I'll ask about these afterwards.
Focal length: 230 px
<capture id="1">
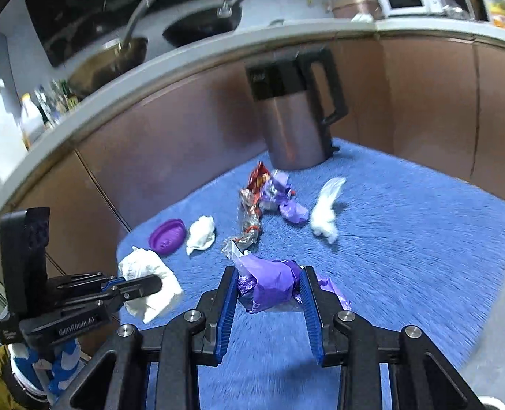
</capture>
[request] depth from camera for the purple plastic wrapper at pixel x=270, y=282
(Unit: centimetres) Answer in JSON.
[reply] {"result_cm": 11.1}
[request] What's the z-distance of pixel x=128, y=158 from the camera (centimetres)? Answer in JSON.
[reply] {"result_cm": 46.3}
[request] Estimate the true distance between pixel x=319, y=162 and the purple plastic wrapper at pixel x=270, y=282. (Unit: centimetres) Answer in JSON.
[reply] {"result_cm": 39.5}
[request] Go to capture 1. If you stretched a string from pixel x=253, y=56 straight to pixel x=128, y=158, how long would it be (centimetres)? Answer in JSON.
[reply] {"result_cm": 40.5}
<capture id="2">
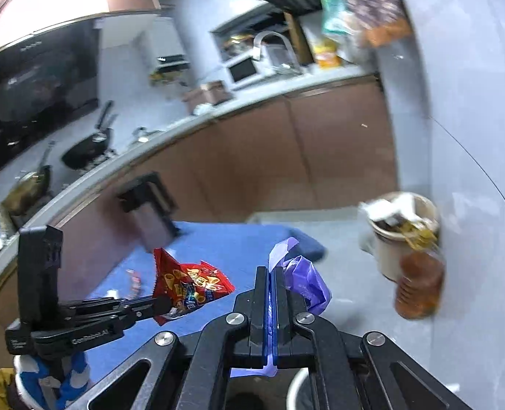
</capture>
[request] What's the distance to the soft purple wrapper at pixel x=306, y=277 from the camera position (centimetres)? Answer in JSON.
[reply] {"result_cm": 12.7}
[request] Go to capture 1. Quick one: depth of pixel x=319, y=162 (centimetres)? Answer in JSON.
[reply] {"result_cm": 45.9}
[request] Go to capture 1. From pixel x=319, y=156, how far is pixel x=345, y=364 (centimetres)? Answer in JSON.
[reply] {"result_cm": 43.9}
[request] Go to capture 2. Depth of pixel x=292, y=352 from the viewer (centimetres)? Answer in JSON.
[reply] {"result_cm": 6.6}
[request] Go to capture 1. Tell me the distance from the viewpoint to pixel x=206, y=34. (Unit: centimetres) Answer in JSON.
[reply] {"result_cm": 62.2}
